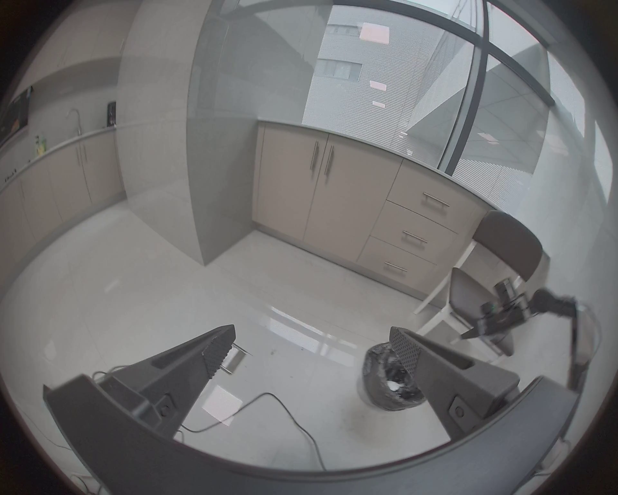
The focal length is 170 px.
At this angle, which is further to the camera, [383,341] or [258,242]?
[258,242]

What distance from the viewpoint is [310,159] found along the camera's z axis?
0.810 m

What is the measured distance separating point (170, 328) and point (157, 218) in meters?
0.733

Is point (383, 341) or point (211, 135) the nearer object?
point (211, 135)

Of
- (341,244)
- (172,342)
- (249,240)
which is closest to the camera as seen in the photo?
(172,342)

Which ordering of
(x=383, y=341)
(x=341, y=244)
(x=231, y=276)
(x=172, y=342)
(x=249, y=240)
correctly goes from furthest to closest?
1. (x=249, y=240)
2. (x=341, y=244)
3. (x=231, y=276)
4. (x=383, y=341)
5. (x=172, y=342)

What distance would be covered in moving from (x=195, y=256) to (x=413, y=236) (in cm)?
122.8

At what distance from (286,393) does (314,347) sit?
235 mm

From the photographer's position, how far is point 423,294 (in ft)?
3.290

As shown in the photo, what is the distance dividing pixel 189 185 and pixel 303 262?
79.9cm

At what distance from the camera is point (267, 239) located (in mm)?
1222

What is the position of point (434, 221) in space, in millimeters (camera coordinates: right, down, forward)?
(650, -136, 723)

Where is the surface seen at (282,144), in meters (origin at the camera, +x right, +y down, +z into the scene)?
(-0.139, -0.562, 0.813)

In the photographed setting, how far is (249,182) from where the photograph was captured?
0.973m

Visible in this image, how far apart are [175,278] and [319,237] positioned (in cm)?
88.8

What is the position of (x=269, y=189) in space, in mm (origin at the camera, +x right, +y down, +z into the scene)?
(-241, -363, 994)

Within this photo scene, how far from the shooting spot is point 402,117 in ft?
2.844

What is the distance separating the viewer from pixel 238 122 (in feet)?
2.166

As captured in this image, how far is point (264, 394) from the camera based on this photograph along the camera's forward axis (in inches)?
19.16

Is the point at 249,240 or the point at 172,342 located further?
the point at 249,240

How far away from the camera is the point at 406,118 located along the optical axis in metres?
0.859

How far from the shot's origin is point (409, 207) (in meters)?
0.747

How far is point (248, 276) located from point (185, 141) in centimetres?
73.3
